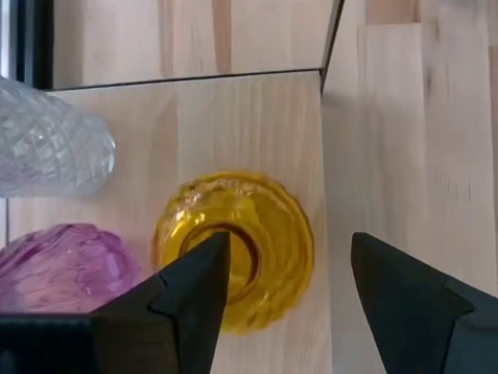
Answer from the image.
Measuring horizontal pixel position from the image's left edge, is the pink vase @ <53, 271> nearer to that edge than the amber vase @ <274, 258>? Answer: yes
When the pink vase @ <53, 271> is pulled away from the amber vase @ <274, 258>, which side of the pink vase @ <53, 271> goes first, right or left? Answer: left
